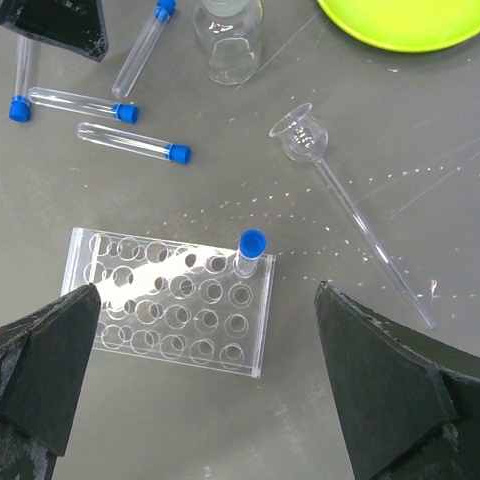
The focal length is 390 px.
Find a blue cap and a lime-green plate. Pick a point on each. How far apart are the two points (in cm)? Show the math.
Blue cap: pixel (20, 107), depth ≈ 29.6 cm
Lime-green plate: pixel (400, 25), depth ≈ 28.5 cm
Gap across the image ≈ 29.0 cm
Depth gap = 29.6 − 28.5 = 1.1 cm
Total distance = √(gap across the image² + depth gap²) = √(29.0² + 1.1²) = 29.0 cm
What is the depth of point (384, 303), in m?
0.267
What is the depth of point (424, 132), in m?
0.280
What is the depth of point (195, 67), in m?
0.300
